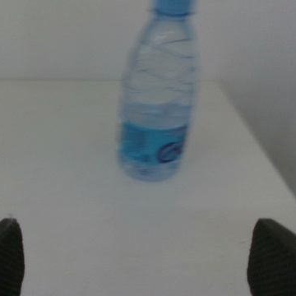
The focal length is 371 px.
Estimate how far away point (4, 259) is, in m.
0.101
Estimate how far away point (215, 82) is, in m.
0.559
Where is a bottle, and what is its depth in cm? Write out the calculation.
Location: (159, 98)
Edge pixels: (122, 86), (194, 93)
Apparent size = sqrt((194 - 122)^2 + (93 - 86)^2) = 72 px
True size: about 6.1 cm
Distance = focal length * true size / apparent size = 371 * 6.1 / 72 = 31.4 cm
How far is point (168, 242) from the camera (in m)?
0.297
